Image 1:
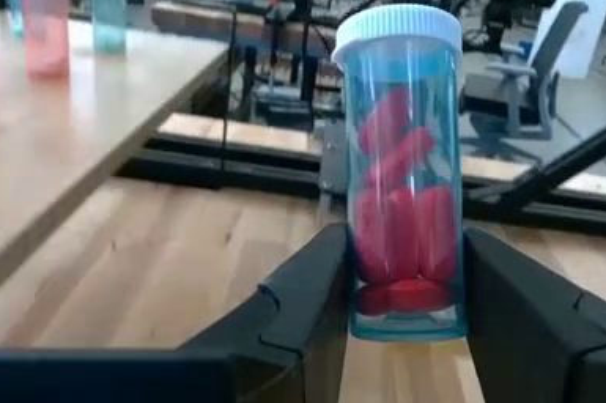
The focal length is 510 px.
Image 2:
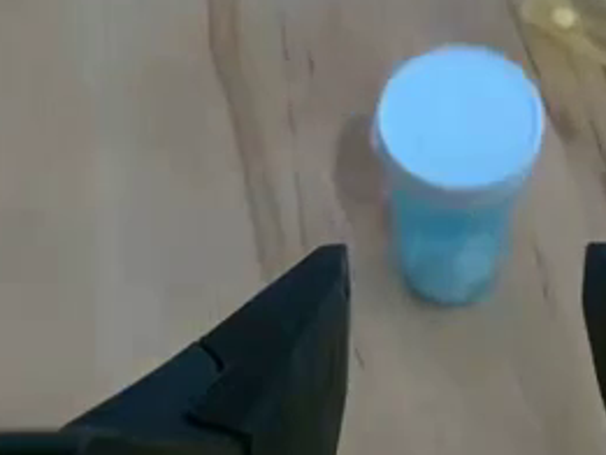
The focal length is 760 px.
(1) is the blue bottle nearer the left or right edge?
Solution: Right
